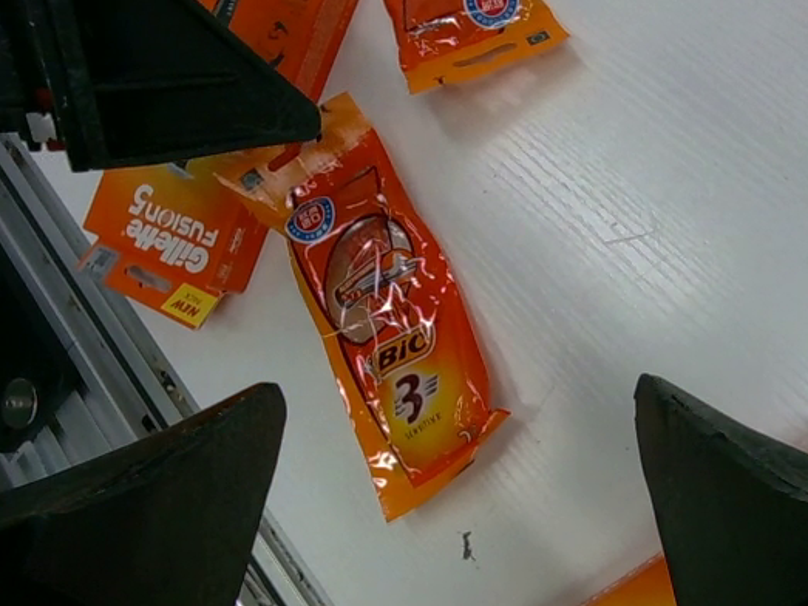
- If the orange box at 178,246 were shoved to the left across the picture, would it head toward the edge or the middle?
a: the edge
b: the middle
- a: the edge
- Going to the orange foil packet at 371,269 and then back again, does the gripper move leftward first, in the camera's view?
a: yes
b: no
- a: yes
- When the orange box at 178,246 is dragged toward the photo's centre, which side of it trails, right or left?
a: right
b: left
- b: left
